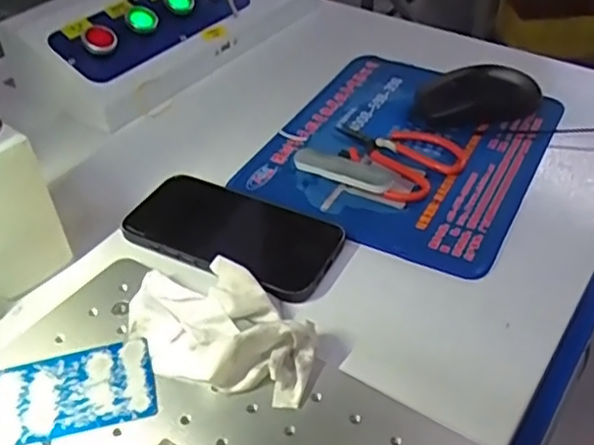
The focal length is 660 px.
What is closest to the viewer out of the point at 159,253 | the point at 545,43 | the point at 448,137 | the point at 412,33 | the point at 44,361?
the point at 44,361

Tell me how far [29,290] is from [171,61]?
0.867 ft

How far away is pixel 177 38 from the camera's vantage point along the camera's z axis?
2.046 feet

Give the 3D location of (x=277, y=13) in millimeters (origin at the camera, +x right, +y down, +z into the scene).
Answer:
(-20, -226, 716)

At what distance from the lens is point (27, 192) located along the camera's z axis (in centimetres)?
40.2

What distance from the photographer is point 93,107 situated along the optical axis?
1.846ft

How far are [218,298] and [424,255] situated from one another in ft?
0.476

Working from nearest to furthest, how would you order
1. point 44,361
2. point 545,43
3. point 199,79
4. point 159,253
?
point 44,361 < point 159,253 < point 199,79 < point 545,43

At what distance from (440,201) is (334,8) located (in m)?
0.356

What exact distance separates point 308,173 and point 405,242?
0.104 m

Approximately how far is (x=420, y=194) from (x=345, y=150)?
77 millimetres

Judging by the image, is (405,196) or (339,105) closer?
(405,196)

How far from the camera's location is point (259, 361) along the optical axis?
1.211 ft

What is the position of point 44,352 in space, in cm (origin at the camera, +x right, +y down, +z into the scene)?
(-14.6, 7.5, 38.7)

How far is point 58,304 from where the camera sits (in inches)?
16.67

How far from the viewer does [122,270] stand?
44.0 centimetres

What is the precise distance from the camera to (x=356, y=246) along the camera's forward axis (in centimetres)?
45.8

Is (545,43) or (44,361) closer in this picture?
(44,361)

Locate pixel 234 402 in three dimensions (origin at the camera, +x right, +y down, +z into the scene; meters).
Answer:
(-0.034, 0.098, 0.358)

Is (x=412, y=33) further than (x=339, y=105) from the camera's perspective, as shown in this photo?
Yes

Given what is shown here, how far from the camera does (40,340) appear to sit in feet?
1.297

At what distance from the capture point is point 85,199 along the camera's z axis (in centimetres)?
48.6

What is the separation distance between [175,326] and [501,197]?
254 mm
